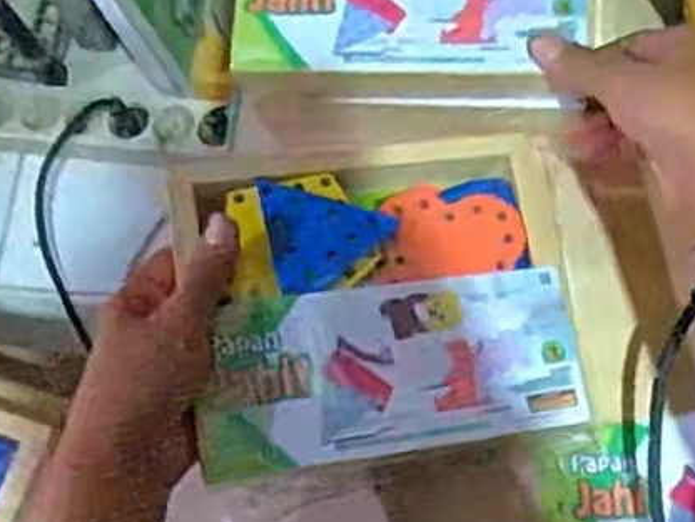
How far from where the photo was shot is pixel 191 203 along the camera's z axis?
1.605 ft

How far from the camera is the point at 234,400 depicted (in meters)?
0.459

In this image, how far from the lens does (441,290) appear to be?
0.479 m

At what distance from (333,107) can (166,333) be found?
156 mm

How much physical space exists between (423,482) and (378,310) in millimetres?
112

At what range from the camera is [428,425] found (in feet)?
1.495

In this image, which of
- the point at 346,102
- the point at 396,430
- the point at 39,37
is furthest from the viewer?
the point at 39,37

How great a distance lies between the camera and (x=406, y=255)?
0.490 m

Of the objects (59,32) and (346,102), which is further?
(59,32)

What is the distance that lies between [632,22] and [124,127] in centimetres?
51.5

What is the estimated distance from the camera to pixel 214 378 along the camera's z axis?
46.0cm

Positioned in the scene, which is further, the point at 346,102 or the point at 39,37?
the point at 39,37

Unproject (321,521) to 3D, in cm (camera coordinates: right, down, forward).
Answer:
(-1.2, 13.9, 52.5)

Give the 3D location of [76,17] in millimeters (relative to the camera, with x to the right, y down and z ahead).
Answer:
(-252, -230, 1010)

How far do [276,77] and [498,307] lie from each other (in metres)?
0.167

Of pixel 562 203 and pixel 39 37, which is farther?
pixel 39 37

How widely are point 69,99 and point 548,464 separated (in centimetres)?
66.3

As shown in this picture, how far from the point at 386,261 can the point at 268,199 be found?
0.065 m

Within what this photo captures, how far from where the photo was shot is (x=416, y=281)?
0.481 m

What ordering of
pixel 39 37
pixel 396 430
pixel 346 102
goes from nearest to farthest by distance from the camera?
pixel 396 430 < pixel 346 102 < pixel 39 37

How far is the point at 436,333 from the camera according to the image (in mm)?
471

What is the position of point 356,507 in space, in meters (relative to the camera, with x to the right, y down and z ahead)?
(0.007, 0.132, 0.526)

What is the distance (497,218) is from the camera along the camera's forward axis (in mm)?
502
